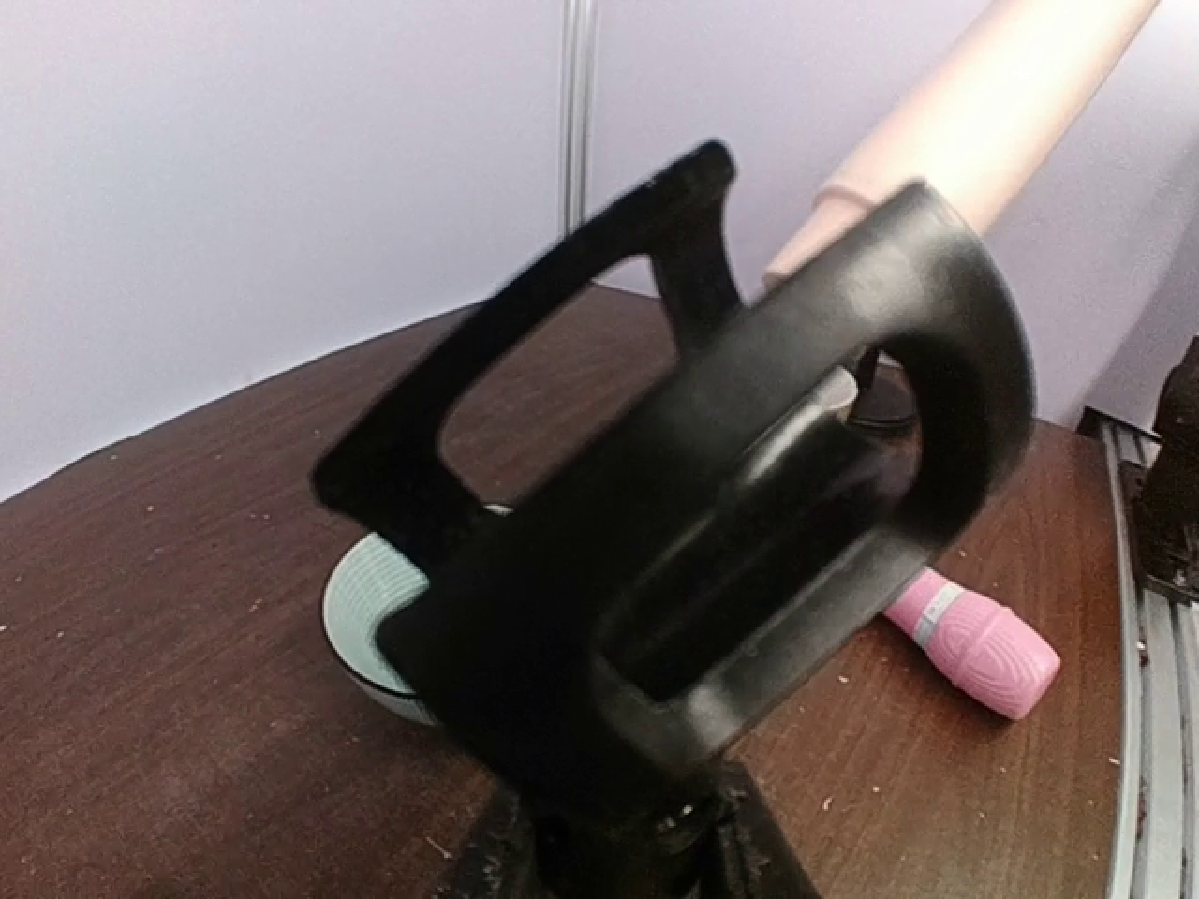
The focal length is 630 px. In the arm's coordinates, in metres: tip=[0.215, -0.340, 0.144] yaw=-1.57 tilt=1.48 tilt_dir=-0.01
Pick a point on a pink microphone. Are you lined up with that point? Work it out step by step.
Pink microphone: pixel (993, 656)
Spot straight below the gripper: (621, 795)
Error right in the image ≈ 0.171 m
Error up in the image ≈ 0.112 m
Image right, in the arm's axes = (cos(yaw), sin(yaw)) = (cos(-1.57), sin(-1.57)) = (0.001, -1.000)
Image up, in the arm's axes = (-sin(yaw), cos(yaw)) = (1.000, 0.001)
Move = error right × image right + error up × image up = 0.171 × (0.001, -1.000) + 0.112 × (1.000, 0.001) = (0.112, -0.171) m
Goal = tip + move = (0.215, -0.340) + (0.112, -0.171) = (0.327, -0.511) m
Distance to move = √(0.112² + (-0.171)²) = 0.204 m
Lined up (within 0.02 m)? 0.204 ≥ 0.02, so no
